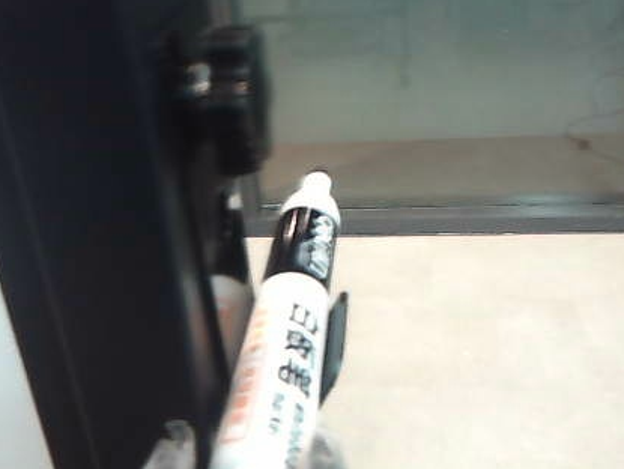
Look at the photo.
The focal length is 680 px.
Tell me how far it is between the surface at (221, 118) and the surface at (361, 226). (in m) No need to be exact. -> ~1.85 m
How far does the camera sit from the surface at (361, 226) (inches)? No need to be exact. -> ~76 in
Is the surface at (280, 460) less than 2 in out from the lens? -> no
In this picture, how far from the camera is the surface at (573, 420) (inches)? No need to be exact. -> ~51 in
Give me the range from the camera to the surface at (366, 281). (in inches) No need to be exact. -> ~69 in
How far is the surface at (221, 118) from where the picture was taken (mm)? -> ~90 mm
